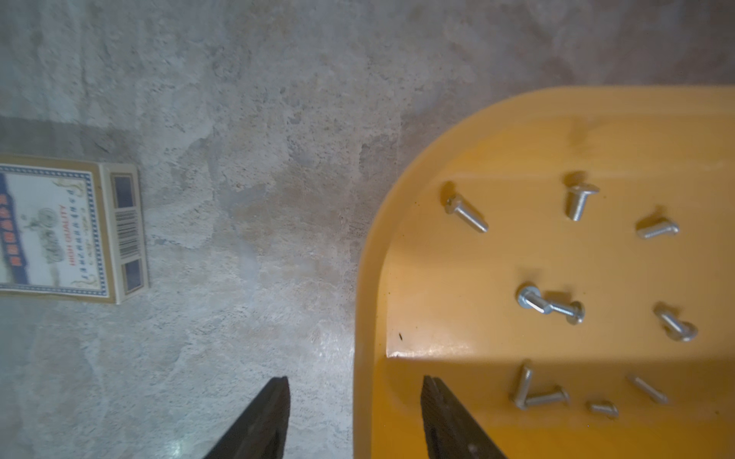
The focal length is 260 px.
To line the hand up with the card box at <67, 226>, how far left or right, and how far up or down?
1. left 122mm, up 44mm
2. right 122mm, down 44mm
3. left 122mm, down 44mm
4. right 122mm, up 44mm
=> 1.
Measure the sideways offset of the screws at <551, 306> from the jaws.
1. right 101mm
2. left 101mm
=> 1.
